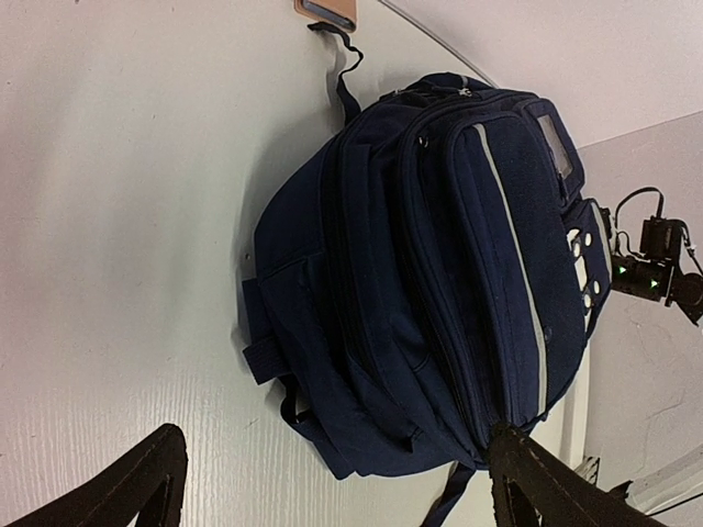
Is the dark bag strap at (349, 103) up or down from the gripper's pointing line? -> Up.
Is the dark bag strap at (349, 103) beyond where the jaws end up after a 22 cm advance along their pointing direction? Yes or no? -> Yes.
